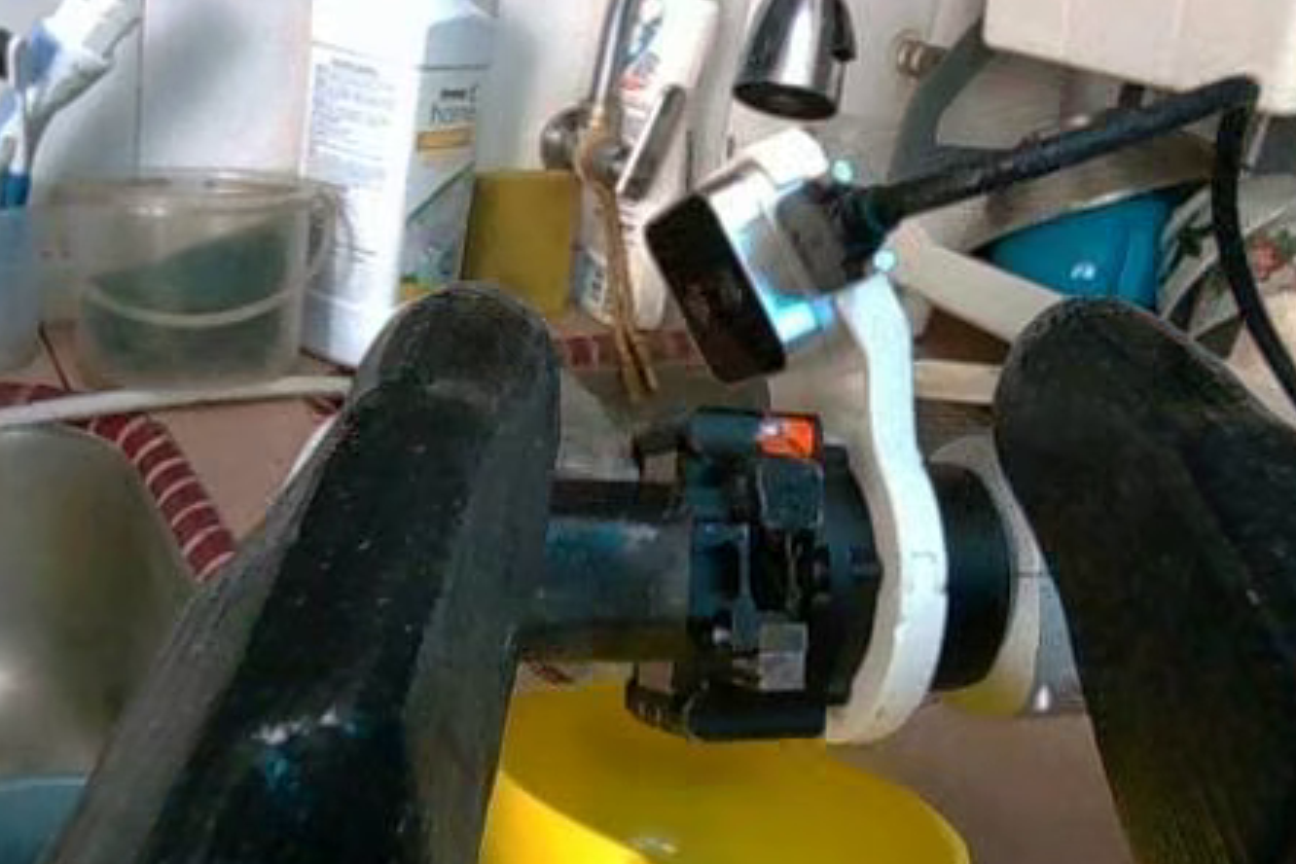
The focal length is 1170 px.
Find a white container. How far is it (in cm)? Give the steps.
Position in the image: (398, 39)
Edge pixels: (303, 136), (475, 149)
Size in pixels = sqrt((475 - 303)^2 + (149 - 136)^2) = 172 px
Real size ≈ 8.7 cm
Distance from the camera = focal length * real size / size in pixels = 1170 * 8.7 / 172 = 59.2 cm
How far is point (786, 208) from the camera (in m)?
0.231
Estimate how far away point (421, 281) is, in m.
0.613
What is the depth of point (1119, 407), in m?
0.085
